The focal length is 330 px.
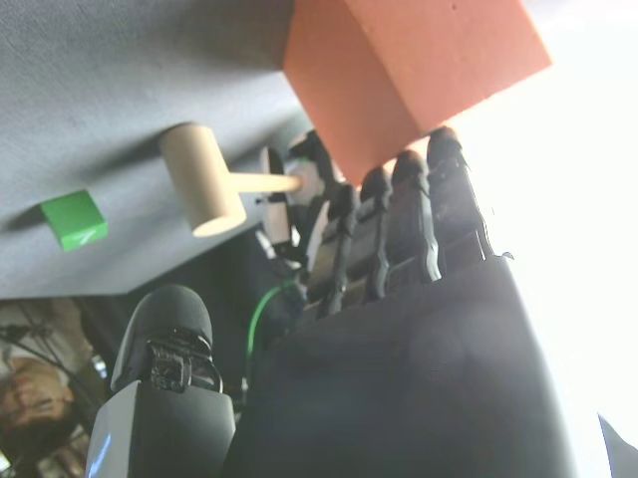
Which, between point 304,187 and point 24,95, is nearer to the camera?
point 24,95

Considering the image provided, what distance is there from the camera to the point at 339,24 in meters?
0.156

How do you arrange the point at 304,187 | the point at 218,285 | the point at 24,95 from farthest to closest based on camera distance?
1. the point at 218,285
2. the point at 304,187
3. the point at 24,95

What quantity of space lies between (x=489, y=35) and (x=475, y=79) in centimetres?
2.7

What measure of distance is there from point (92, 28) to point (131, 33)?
16mm

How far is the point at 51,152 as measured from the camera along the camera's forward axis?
0.590 feet

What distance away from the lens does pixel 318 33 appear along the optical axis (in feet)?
0.572

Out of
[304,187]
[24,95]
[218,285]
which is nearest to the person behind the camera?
[24,95]

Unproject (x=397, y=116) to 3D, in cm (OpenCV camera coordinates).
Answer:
(2.6, -6.5, 15.4)

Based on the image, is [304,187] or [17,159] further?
[304,187]

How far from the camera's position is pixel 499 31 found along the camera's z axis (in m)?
0.164

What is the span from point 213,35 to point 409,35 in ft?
0.326

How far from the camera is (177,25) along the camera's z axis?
0.150m

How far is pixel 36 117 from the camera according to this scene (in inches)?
5.95

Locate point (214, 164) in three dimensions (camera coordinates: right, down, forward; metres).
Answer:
(-0.088, -0.063, 0.230)

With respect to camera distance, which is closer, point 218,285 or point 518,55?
point 518,55

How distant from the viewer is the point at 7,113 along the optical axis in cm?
14.0

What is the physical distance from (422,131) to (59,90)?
0.165 metres

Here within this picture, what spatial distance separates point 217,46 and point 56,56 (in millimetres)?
75

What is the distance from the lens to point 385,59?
5.74 inches

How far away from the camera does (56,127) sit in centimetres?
16.4

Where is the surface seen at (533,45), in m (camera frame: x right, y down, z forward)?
(0.101, -0.109, 0.169)

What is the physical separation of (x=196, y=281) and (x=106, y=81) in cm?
68.7
